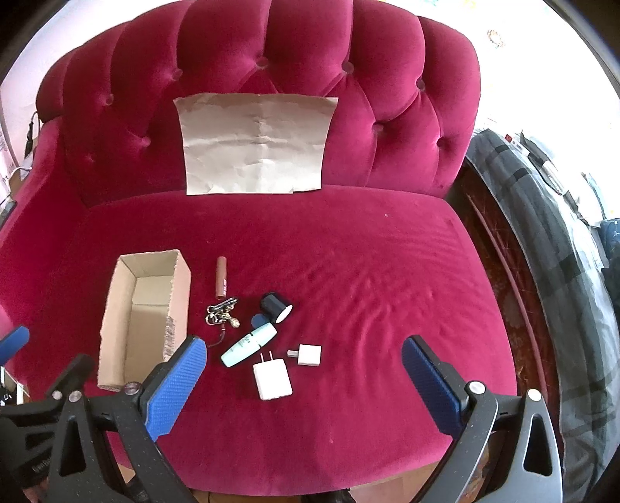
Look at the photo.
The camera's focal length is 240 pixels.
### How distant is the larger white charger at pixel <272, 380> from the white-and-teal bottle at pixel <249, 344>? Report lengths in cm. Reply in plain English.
~5.8 centimeters

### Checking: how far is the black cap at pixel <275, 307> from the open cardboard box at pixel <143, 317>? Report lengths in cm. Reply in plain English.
They're about 22.4 centimeters apart.

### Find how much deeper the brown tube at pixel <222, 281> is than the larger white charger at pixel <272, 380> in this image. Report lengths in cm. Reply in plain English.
The brown tube at pixel <222, 281> sits 7.4 centimeters further back.

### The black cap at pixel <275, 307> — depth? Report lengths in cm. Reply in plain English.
32.7 centimeters.

